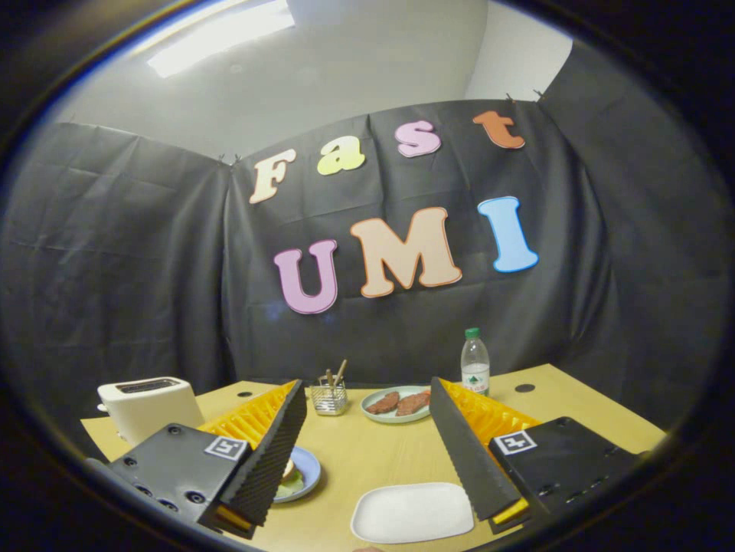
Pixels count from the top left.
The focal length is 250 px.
1. Determine the distance from the green plate at (395, 405) to the point at (472, 142).
~1200 millimetres.
2. Is the point at (308, 297) more distant from the camera than 600 millimetres? Reply YES or NO.
YES.
3. What depth would a depth sensor at the camera report for the table at (364, 460)?
~348 millimetres.
4. Camera distance of the green plate at (395, 405)?
~578 millimetres.
5. Give the depth of the point at (381, 377) relative to the camera.
~904 millimetres.
6. The point at (514, 138) — depth?
~849 millimetres.
